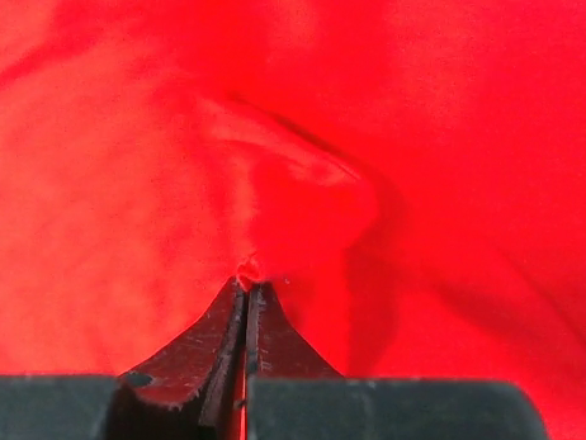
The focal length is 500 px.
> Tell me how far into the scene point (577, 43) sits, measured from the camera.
Approx. 14.9 cm
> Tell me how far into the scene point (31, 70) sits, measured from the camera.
Approx. 19.7 cm
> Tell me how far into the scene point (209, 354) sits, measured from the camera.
Approx. 8.7 cm
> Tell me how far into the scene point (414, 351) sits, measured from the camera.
Approx. 19.1 cm
